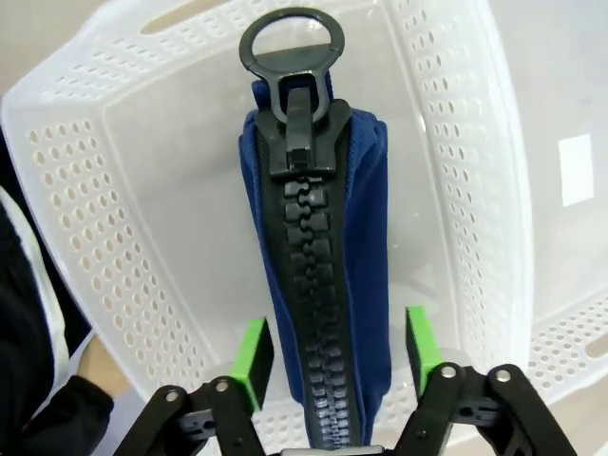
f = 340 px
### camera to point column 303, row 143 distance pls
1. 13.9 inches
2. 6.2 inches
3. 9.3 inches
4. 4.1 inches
4.

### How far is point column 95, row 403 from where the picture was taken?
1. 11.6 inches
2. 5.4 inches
1.

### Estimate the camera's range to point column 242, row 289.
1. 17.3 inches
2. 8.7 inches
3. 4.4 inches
2.

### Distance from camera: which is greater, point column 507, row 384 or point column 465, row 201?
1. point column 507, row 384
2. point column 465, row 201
2.

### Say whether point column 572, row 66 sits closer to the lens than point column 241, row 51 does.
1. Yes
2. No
2.

